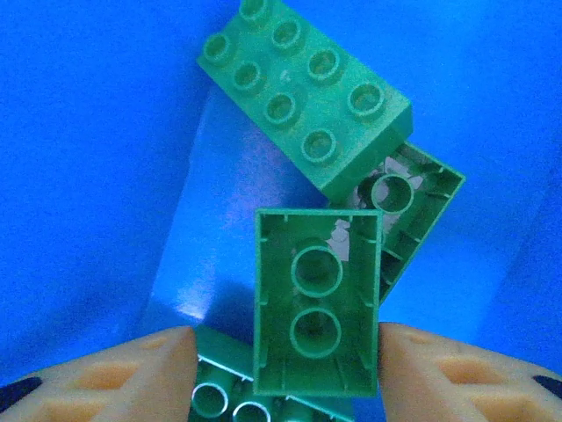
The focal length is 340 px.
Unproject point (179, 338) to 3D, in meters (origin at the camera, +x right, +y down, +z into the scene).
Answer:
(-0.025, 0.030, 0.082)

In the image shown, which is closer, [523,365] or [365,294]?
[523,365]

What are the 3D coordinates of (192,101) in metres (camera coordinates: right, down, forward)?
(-0.032, -0.039, 0.121)

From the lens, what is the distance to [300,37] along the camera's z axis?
93 mm

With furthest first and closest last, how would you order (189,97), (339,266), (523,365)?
1. (189,97)
2. (339,266)
3. (523,365)

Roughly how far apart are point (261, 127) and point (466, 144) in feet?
0.25

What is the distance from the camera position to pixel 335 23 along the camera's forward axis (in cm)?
12.1

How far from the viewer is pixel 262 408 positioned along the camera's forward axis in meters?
0.12

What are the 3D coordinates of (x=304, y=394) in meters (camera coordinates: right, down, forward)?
(0.006, 0.046, 0.087)

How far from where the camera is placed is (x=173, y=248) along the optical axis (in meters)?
0.14

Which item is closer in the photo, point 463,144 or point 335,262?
point 335,262

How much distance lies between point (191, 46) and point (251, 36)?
0.82 inches

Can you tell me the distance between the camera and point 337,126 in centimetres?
8.9

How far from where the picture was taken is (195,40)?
110 millimetres

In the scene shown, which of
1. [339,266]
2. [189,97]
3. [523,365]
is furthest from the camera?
[189,97]

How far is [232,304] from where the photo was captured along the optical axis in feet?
0.45

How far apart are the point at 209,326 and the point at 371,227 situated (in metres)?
0.09

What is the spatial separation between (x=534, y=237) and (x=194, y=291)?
128 mm

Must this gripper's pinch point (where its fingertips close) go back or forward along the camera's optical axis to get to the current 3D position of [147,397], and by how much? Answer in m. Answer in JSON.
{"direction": "back", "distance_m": 0.030}

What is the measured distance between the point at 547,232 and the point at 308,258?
86 mm

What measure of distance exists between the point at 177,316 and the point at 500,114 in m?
0.14

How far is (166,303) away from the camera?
0.455 ft

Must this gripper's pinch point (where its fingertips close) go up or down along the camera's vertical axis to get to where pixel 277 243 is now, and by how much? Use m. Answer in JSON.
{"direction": "up", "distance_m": 0.026}

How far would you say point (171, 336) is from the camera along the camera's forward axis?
8.2 centimetres

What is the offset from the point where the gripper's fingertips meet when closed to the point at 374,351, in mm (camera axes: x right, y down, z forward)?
(22, -1, -8)

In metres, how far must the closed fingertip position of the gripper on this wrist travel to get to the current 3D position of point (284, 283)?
0.01

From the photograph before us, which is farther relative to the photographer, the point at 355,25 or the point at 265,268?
the point at 355,25
